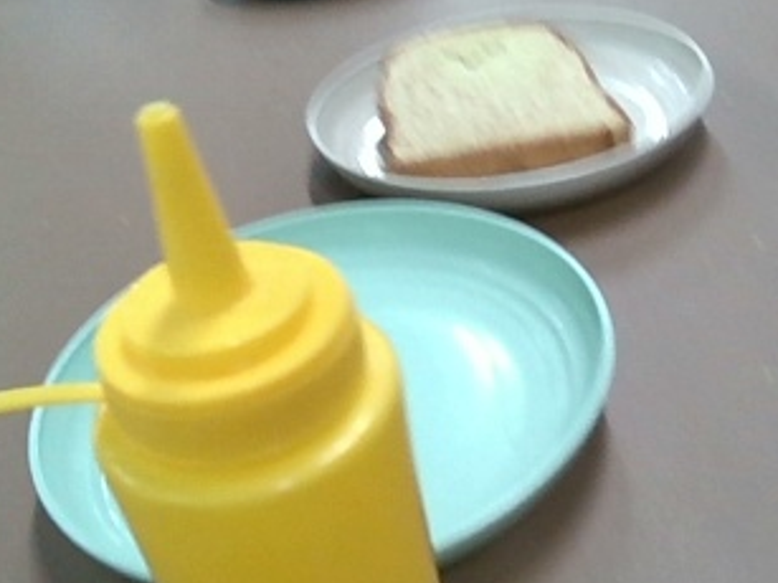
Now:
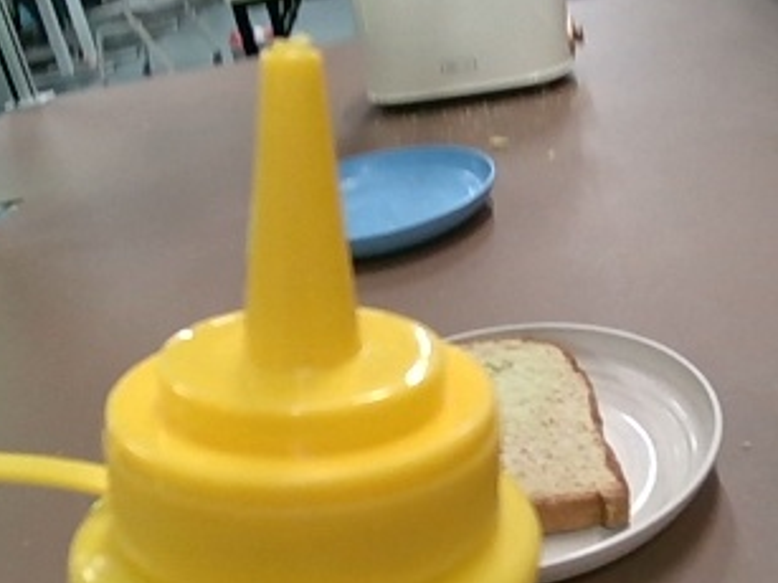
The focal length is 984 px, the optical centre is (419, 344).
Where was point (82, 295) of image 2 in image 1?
[32, 36]
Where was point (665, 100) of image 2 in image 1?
out of view
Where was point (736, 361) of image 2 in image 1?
[705, 44]
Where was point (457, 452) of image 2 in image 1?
moved
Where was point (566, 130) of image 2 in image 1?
out of view
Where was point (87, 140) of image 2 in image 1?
out of view
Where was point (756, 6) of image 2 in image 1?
out of view
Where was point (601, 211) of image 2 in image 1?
out of view
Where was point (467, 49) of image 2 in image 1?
out of view
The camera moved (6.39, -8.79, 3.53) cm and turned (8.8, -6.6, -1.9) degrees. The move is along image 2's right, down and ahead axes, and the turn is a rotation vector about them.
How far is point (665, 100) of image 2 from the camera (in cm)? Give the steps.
Same point in image 1: out of view, so can't triangulate
Depth: about 95.3 cm
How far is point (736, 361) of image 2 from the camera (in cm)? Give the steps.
Same point in image 1: (705, 44)
Lens distortion: small
Corrected for the turn = (705, 44) rotated by (-8.8, 6.6, 1.9) degrees = (828, 206)
Parallax in y = 206 - 361 = -155 px
Pixels from centre = 206 - 344 = -138 px
Depth = (focal length * move down - pixels from centre * move ahead) / parallax = (984 * (-8.79) - (-138) * 3.53) / (-155) = (-8649.36 - (-487.14)) / (-155) = -8162.22 / (-155) = 52.7 cm
